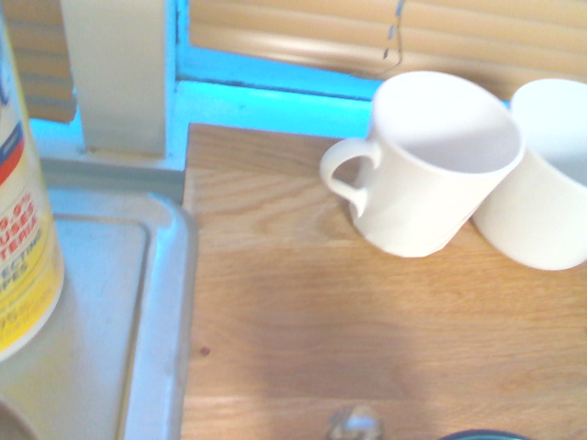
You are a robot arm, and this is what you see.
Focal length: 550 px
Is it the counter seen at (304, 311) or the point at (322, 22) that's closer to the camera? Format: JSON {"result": "counter seen at (304, 311)"}
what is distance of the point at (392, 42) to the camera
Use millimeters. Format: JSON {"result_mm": 414}
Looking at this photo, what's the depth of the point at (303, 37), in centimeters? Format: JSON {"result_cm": 40.3}
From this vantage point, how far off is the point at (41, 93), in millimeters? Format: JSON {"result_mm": 406}
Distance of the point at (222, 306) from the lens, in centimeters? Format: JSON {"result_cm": 28.7}
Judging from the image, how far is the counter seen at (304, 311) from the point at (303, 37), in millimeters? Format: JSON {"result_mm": 209}
